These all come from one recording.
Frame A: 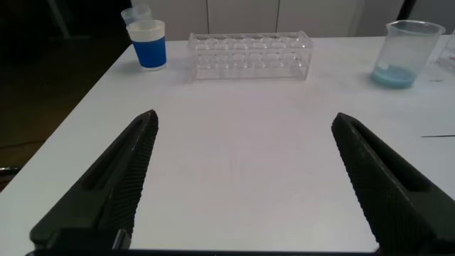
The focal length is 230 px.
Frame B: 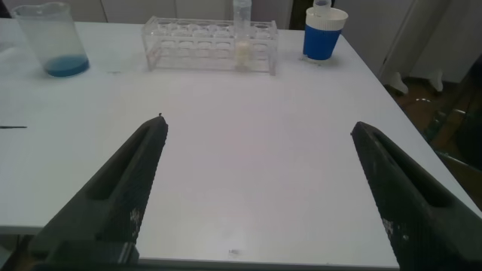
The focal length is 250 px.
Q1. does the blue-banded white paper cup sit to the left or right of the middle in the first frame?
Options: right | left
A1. left

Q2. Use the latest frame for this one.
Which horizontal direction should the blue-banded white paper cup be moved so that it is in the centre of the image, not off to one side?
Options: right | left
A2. left

